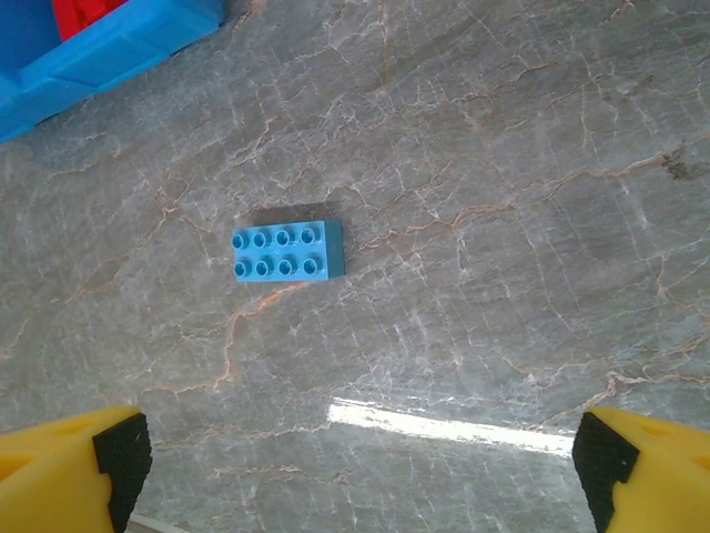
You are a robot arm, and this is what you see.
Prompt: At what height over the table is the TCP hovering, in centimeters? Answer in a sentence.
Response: The fingertips are 13.5 centimetres off the table.

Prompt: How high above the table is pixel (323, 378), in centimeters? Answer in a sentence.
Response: Pixel (323, 378) is 0.0 centimetres above the table.

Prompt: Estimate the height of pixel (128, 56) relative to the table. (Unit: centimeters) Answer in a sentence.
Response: Measured up from the table, pixel (128, 56) is at 4.0 centimetres.

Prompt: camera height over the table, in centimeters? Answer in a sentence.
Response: The camera is 21.5 centimetres above the table.

